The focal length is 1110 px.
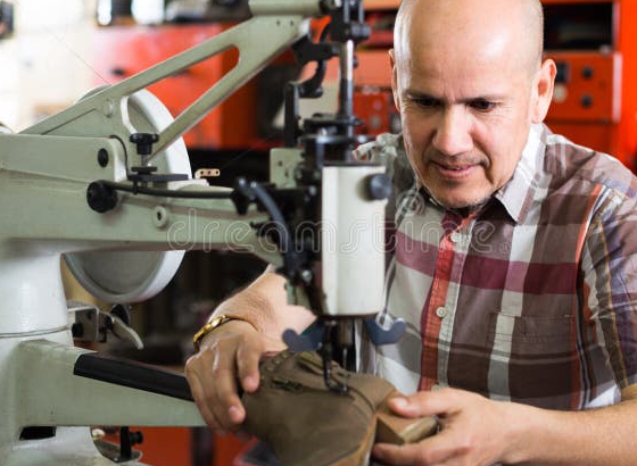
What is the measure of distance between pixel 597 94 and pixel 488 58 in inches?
82.9

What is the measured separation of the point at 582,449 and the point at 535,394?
0.32 m

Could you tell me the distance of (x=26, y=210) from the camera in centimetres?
135

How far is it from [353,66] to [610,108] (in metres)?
2.42

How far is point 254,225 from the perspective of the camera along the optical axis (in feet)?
3.73

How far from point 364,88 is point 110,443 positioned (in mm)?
1948

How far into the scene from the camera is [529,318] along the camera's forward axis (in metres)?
1.48

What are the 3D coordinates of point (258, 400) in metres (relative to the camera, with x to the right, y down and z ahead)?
(-0.06, 0.17, 1.14)

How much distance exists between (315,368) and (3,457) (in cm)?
47

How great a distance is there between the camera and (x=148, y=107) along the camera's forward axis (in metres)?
1.35

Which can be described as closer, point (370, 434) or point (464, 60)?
point (370, 434)

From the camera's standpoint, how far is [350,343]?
1.13m

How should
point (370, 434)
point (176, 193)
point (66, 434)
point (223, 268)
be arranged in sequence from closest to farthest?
1. point (370, 434)
2. point (176, 193)
3. point (66, 434)
4. point (223, 268)

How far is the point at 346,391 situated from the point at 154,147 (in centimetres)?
38

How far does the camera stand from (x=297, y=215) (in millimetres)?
1106

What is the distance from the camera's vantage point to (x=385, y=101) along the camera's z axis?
3422 mm

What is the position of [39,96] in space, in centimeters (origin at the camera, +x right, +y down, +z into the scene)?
(-67, -33, 268)

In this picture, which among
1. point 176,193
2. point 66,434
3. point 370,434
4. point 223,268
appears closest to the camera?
point 370,434

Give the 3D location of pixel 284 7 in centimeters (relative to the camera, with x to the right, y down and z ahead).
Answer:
(-3, -23, 113)

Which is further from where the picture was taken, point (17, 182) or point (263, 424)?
point (17, 182)

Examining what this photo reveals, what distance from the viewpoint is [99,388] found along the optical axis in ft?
4.36

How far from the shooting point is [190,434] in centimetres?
343

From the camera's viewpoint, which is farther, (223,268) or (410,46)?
(223,268)
